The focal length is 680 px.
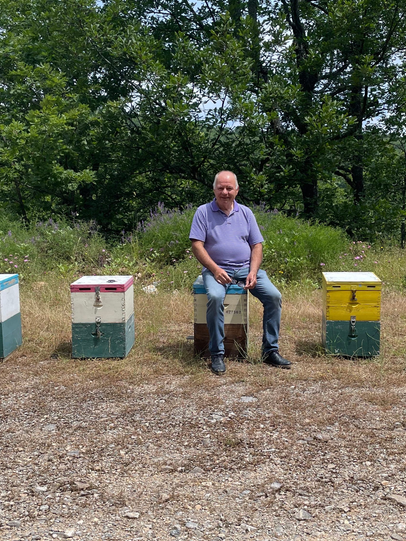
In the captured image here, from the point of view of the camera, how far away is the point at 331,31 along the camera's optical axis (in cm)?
1350

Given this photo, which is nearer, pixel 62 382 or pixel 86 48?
pixel 62 382

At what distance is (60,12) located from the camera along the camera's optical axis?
12889 millimetres

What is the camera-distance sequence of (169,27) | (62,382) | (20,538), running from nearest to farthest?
(20,538), (62,382), (169,27)

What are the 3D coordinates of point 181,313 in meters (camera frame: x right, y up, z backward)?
(-0.23, -0.49, -7.68)

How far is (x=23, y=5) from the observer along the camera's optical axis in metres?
17.2

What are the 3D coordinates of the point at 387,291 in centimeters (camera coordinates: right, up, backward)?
(234, -27, -852)

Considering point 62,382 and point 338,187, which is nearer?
point 62,382

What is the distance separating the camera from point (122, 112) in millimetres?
13536

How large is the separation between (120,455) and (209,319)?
1.90m

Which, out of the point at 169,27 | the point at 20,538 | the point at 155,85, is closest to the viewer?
the point at 20,538

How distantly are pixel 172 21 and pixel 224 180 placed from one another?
10.6m

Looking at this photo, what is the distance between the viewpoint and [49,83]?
13.8m

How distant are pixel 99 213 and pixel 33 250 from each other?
5.28 metres

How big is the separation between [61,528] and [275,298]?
3059 mm

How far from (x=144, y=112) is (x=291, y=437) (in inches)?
399

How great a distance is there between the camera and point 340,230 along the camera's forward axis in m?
11.0

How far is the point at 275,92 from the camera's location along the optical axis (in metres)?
12.8

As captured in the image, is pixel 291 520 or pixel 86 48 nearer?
pixel 291 520

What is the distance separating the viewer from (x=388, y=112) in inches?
564

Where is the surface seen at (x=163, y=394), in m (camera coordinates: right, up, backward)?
(-0.30, -0.95, -5.19)

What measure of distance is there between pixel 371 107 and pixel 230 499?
11956mm

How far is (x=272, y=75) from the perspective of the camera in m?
13.4
